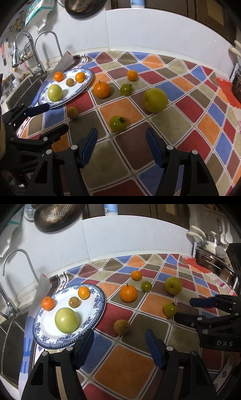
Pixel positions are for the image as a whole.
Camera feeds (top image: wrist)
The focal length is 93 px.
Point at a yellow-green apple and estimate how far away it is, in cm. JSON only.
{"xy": [155, 100], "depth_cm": 15.5}
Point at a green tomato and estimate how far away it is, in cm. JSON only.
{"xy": [117, 123], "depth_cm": 14.5}
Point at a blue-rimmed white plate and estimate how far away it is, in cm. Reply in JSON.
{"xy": [89, 75], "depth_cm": 28.4}
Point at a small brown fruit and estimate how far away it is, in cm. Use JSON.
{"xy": [72, 112], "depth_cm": 16.9}
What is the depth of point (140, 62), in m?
0.354
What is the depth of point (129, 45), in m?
0.350
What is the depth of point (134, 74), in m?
0.247
